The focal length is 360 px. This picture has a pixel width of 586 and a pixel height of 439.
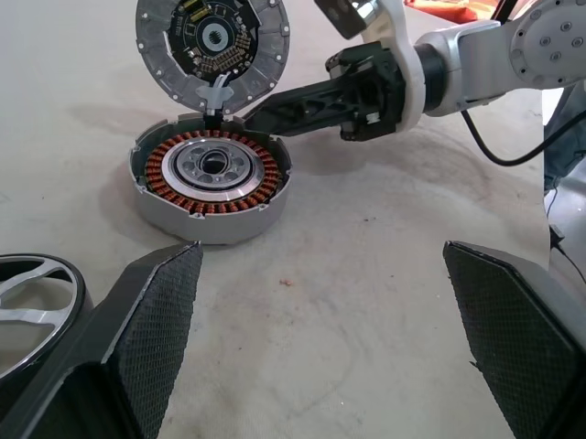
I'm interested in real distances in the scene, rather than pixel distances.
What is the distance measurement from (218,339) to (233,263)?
0.04 m

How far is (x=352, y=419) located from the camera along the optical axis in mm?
145

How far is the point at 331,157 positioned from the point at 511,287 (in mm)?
211

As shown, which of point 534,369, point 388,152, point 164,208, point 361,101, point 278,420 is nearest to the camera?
point 534,369

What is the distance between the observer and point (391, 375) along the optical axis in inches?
6.47

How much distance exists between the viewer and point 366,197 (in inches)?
9.85

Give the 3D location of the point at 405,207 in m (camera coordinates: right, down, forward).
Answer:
(0.080, -0.011, 0.252)

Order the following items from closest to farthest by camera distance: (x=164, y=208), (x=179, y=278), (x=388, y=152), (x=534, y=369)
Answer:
1. (x=534, y=369)
2. (x=179, y=278)
3. (x=164, y=208)
4. (x=388, y=152)

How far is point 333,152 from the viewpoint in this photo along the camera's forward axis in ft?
0.91

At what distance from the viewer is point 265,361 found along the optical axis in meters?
0.16

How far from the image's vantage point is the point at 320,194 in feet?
0.79

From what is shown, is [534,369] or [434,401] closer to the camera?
[534,369]

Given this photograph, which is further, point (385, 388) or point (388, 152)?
point (388, 152)

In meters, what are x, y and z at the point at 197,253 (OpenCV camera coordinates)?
(-0.025, 0.009, 0.098)

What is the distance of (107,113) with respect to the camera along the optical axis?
255 mm

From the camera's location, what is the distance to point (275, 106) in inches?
8.45

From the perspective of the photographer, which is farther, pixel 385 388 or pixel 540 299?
pixel 385 388

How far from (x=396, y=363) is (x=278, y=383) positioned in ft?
0.19

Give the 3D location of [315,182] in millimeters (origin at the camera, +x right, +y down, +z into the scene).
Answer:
(17, -27, 248)

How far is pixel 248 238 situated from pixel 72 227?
0.09 metres

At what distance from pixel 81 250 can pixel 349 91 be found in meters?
0.17

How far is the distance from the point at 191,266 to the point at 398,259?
0.498ft

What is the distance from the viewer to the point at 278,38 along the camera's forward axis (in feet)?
0.66
